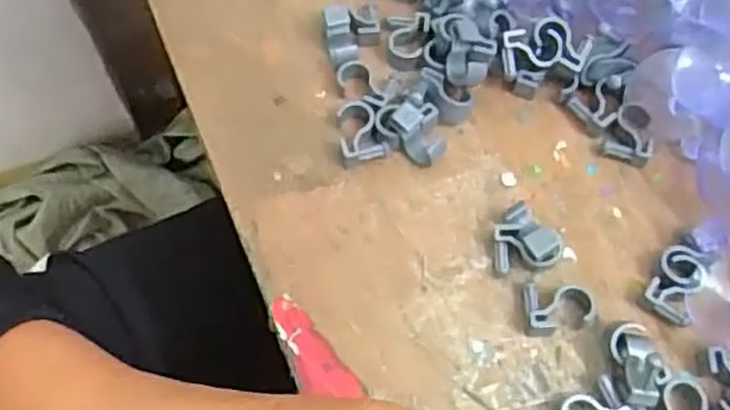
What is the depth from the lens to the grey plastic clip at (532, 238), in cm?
28.7
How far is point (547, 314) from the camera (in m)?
0.274
